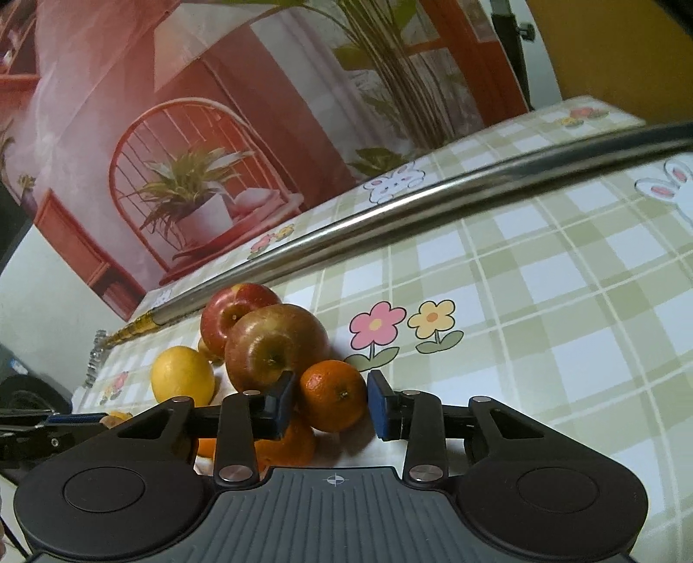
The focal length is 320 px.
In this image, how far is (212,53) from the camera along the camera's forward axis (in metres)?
0.425

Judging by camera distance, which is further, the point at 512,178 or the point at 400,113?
the point at 400,113

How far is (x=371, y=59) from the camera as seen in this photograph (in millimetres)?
443

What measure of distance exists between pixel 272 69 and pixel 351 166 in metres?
0.246

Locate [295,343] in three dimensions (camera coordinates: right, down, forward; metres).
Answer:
(-0.023, 0.022, 0.179)

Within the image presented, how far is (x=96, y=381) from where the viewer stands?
0.466 metres

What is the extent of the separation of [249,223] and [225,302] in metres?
0.492

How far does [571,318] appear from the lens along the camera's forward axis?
136mm

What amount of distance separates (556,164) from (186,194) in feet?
2.212

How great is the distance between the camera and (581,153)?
7.08 inches

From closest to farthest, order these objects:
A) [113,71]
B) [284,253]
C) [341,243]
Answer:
1. [341,243]
2. [284,253]
3. [113,71]

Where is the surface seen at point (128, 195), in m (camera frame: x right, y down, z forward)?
(-0.488, -0.254, 0.620)

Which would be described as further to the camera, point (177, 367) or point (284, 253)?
point (284, 253)

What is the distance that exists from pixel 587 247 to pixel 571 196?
61 mm

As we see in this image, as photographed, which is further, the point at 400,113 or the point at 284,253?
the point at 400,113

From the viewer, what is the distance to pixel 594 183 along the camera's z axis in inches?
7.08

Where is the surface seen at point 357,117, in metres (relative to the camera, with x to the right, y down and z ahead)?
(0.040, -0.340, 0.524)

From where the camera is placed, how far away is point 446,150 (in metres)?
0.354

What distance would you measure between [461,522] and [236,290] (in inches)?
8.72

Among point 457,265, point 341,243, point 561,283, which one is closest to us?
point 561,283

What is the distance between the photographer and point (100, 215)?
0.649 metres

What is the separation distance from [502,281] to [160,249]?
0.784 metres

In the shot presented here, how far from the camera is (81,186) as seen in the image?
588mm
